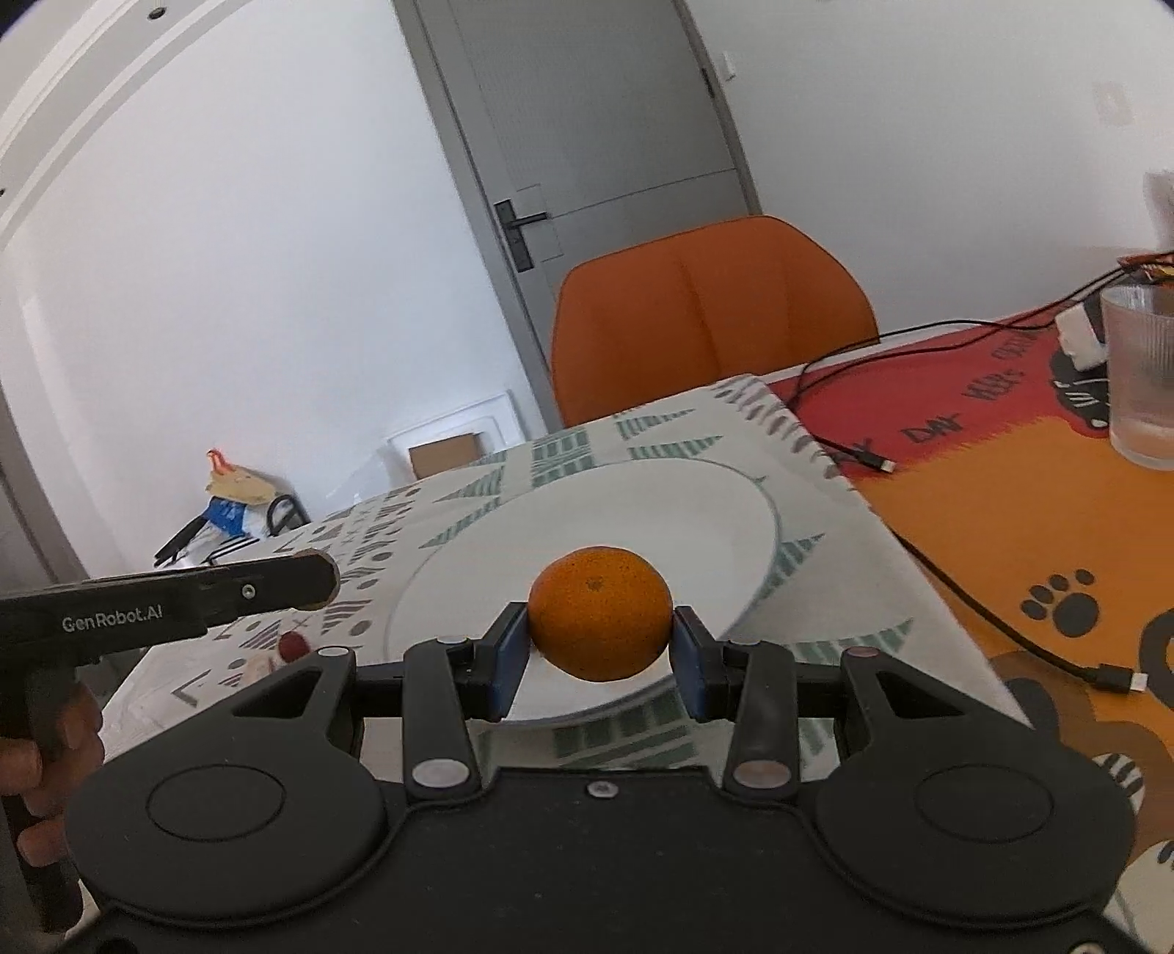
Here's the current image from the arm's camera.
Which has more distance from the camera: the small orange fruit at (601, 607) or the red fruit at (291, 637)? The red fruit
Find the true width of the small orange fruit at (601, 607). 1.2 inches
